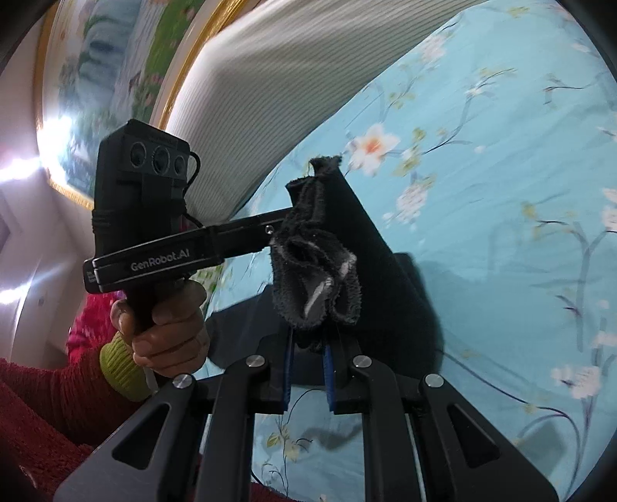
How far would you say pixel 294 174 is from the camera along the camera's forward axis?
53.5cm

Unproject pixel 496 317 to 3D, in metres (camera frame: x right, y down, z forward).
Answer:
(0.164, 0.053, 0.151)

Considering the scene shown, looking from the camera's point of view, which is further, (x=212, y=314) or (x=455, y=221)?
(x=212, y=314)

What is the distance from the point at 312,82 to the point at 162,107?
672 mm

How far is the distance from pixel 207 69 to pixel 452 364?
2.297 feet

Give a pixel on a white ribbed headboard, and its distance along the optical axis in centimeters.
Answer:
(278, 85), 42.2 centimeters

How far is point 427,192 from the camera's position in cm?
26.4

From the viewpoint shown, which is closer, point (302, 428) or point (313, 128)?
point (302, 428)

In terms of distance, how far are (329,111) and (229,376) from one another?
55.4 cm

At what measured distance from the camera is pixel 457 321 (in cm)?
17.9

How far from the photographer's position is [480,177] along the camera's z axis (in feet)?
0.632

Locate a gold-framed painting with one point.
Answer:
(116, 58)

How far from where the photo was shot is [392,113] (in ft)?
1.165

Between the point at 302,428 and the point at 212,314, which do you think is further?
the point at 212,314

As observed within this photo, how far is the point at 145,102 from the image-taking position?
0.644 m

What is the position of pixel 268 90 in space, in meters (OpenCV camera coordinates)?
(-0.085, -0.368, 0.432)

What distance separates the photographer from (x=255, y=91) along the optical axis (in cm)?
43.4

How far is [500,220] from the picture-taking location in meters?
0.169

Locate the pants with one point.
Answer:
[316, 267]

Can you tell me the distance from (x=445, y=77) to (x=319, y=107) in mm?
305
